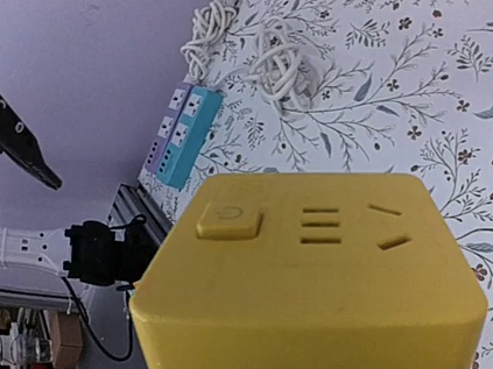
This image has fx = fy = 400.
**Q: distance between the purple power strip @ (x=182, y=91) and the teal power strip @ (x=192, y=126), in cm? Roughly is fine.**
Roughly 8 centimeters.

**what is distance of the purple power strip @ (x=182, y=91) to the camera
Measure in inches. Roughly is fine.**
Roughly 24 inches.

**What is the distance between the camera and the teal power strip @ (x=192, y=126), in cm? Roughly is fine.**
Roughly 56 centimeters.

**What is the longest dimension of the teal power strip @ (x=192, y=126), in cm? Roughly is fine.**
Roughly 16 centimeters.

